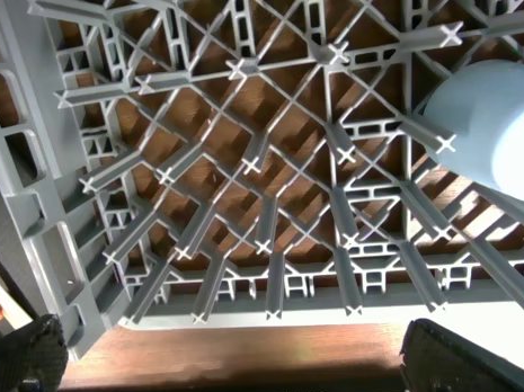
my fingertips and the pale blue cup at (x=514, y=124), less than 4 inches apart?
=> no
